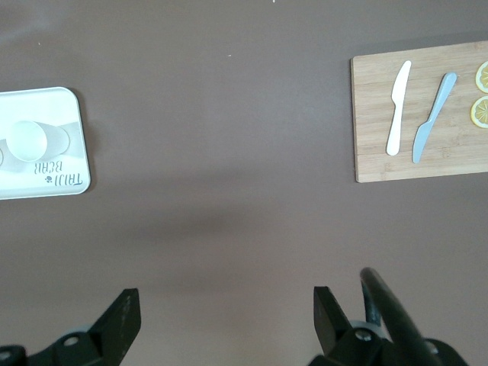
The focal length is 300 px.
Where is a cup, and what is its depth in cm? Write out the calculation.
Location: (27, 139)
Endpoints: (37, 122), (37, 159)
Apparent span = 159 − 122 = 37 px
Actual span ≈ 6.9 cm
Depth = focal length × actual span / apparent span = 300 × 6.9 / 37 = 55.9 cm
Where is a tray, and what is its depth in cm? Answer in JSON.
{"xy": [46, 187], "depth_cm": 63.1}
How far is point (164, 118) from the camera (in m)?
0.595
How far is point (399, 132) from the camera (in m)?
0.558
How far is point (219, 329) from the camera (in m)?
0.660
